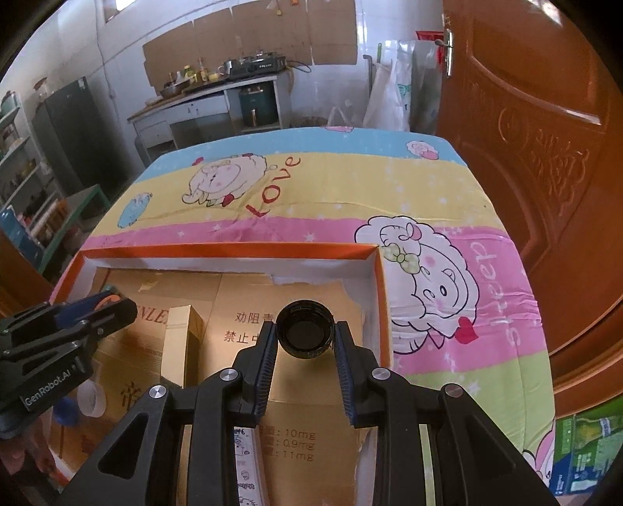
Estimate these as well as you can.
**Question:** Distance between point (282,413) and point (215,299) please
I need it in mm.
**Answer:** 90

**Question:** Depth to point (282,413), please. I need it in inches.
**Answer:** 4.5

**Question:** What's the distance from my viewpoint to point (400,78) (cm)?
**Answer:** 84.5

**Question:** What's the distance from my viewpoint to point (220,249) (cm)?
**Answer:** 15.5

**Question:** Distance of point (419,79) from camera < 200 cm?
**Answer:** Yes.

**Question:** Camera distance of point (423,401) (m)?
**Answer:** 0.067

